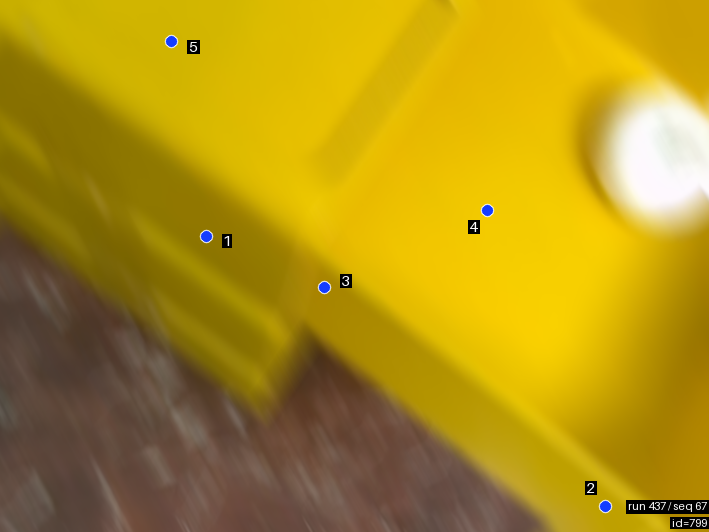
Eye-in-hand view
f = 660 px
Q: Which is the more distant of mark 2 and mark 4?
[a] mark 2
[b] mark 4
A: b
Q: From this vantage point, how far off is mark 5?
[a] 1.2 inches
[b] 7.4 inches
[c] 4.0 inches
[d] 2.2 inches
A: b
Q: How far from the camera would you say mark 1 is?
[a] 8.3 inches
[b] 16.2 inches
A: a
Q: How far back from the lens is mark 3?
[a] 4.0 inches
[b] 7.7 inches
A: b
